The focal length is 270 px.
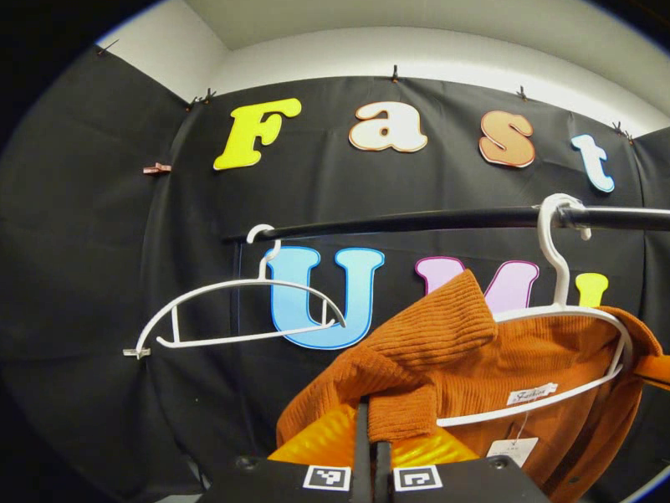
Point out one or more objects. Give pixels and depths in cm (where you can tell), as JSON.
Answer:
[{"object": "orange ribbed jacket", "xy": [532, 369], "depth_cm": 14.8}, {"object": "black rail", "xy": [425, 220], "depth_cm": 22.4}, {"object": "white hanger", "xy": [558, 303]}]

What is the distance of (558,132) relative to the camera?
647 mm

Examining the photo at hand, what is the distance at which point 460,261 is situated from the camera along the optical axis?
0.65 m

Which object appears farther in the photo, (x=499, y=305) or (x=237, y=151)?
(x=237, y=151)

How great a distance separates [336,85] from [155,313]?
112.5cm

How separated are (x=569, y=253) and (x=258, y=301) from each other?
960 mm

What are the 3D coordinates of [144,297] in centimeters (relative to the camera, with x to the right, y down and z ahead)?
(-68.8, 16.2, 76.1)

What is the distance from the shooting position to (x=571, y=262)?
0.58 metres

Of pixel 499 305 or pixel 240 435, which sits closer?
pixel 499 305

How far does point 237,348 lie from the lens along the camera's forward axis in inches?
28.53

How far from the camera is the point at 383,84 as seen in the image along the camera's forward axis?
2.611 feet

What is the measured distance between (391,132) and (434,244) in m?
0.43

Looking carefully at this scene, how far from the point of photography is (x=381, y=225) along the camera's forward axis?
0.26 metres

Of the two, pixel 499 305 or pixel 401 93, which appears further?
pixel 401 93

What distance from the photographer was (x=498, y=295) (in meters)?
0.60

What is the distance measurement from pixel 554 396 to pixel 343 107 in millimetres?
980

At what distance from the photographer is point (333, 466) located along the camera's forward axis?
62 millimetres

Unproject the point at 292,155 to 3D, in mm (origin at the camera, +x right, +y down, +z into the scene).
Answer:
(-142, -346, 793)
